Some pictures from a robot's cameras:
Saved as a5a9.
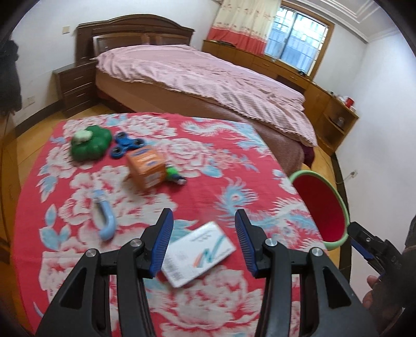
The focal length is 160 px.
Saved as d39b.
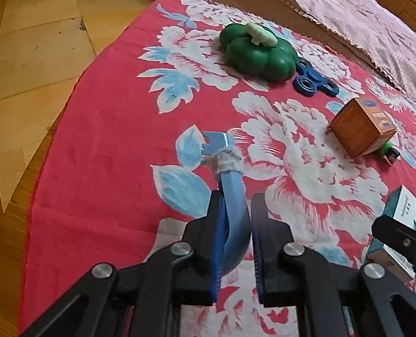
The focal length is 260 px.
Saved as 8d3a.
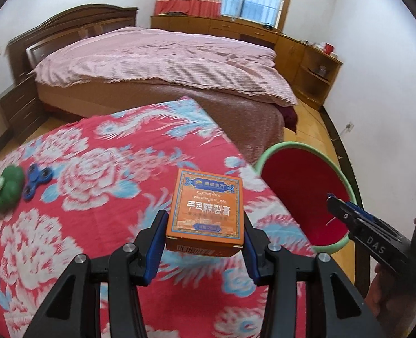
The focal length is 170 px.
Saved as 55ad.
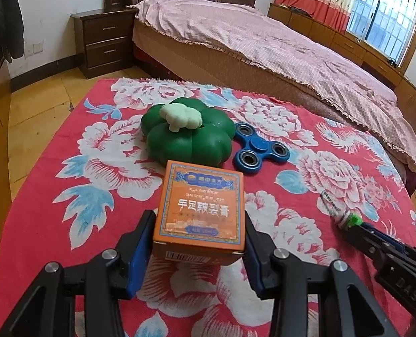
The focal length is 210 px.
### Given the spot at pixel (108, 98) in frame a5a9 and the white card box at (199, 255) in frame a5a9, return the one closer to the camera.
The white card box at (199, 255) in frame a5a9.

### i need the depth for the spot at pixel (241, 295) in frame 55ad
I'd estimate 12.3 centimetres.

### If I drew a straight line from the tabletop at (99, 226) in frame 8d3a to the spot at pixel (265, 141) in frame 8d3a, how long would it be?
Roughly 67.9 centimetres in a straight line.

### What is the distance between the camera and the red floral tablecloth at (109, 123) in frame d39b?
Roughly 17.9 centimetres from the viewpoint.

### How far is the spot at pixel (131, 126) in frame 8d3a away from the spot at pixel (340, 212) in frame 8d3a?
Approximately 34.1 centimetres.

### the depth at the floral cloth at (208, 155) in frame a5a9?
About 32.0 centimetres from the camera.

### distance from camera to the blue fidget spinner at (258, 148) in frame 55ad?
It's roughly 20.9 centimetres from the lens.

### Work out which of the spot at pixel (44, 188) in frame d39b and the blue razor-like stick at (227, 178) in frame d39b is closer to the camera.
The blue razor-like stick at (227, 178) in frame d39b is nearer the lens.

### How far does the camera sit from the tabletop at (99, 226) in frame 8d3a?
16.5 centimetres.

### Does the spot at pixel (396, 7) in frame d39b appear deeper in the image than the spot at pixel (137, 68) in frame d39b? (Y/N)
Y

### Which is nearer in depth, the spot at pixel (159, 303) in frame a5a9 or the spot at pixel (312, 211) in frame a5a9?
The spot at pixel (159, 303) in frame a5a9 is the nearer one.

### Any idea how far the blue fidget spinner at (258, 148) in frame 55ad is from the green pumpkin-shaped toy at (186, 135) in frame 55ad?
Approximately 7.9 centimetres.

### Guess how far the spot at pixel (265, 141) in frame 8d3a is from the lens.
That's 70.3 centimetres.

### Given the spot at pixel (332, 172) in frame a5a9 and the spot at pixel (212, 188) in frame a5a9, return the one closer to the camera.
Pretty sure it's the spot at pixel (212, 188) in frame a5a9.

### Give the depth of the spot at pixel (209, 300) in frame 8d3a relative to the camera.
13.5 centimetres from the camera.

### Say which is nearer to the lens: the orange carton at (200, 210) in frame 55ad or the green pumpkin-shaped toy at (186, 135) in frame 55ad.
Going with the orange carton.

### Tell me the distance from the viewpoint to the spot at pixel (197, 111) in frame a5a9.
It's 82.7 centimetres away.

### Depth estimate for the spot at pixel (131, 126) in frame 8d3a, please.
Somewhere near 28.7 centimetres.

